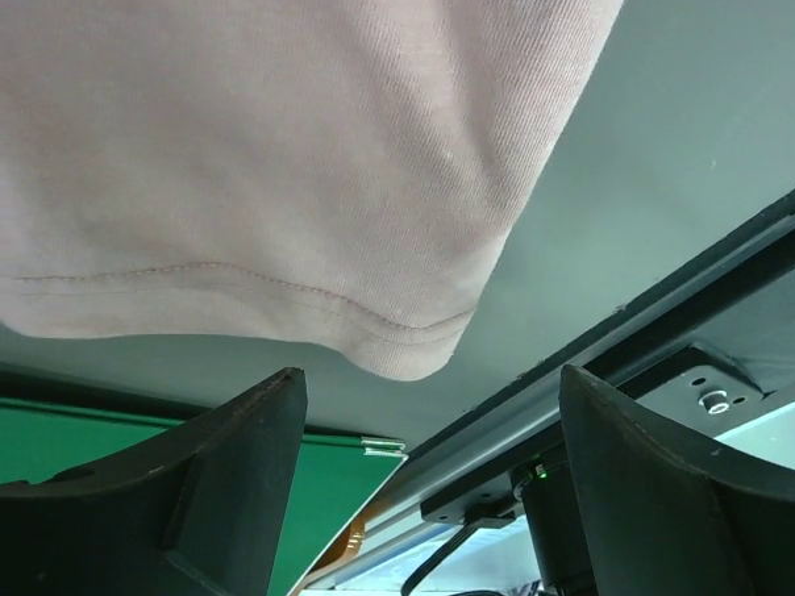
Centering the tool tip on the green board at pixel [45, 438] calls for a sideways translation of 5.2 inches left.
